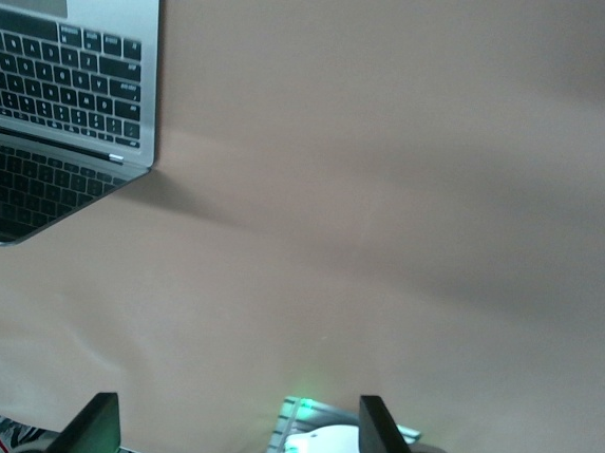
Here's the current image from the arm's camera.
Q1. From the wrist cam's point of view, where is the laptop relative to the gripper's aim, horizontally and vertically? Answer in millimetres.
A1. 213 millimeters to the left, 198 millimeters up

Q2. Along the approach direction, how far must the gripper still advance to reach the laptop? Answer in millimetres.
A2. around 266 millimeters

